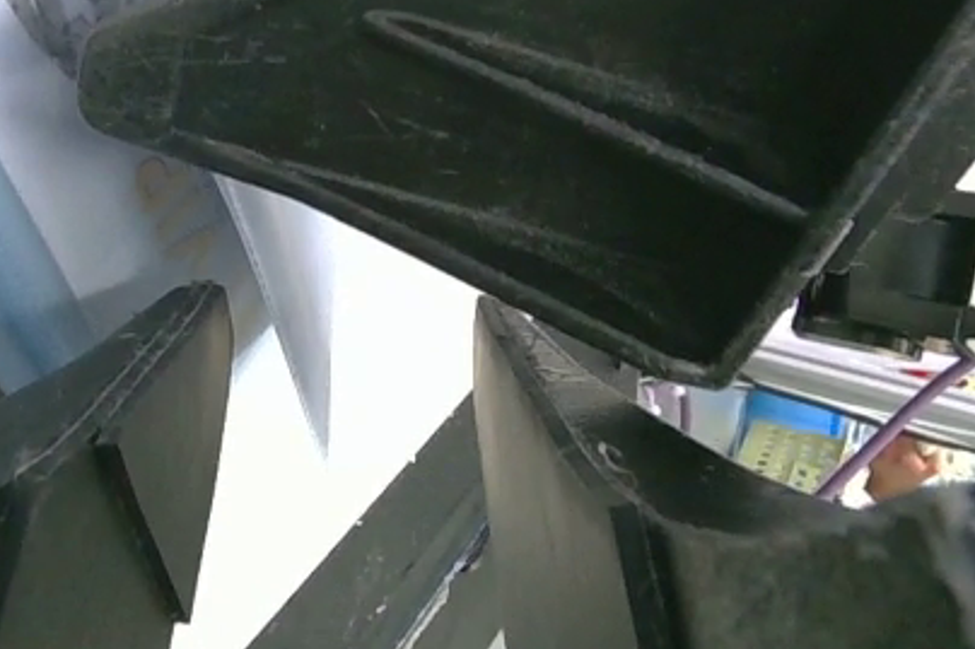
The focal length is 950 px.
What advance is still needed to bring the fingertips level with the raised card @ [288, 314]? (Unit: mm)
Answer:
6
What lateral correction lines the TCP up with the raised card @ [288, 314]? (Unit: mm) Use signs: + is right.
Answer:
-11
